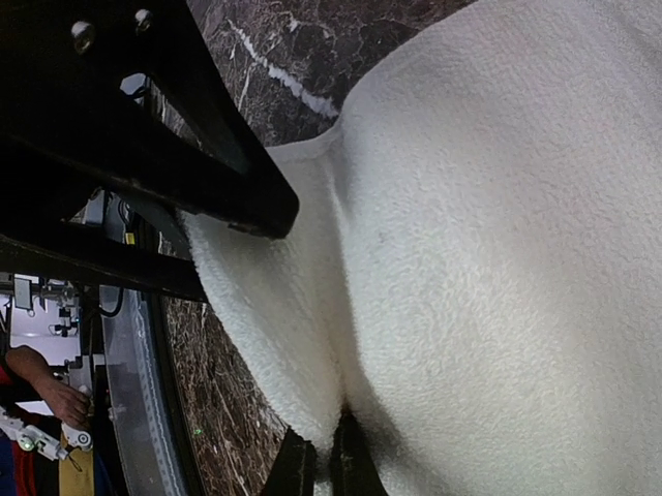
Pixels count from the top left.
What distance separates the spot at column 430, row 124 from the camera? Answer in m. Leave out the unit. 0.080
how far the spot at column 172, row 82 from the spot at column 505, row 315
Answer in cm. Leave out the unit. 9.7
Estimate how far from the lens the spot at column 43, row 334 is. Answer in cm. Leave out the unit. 258.4
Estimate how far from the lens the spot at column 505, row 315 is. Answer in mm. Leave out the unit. 63
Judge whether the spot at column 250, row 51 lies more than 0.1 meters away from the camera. Yes.
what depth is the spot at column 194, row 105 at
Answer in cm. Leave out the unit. 8.1
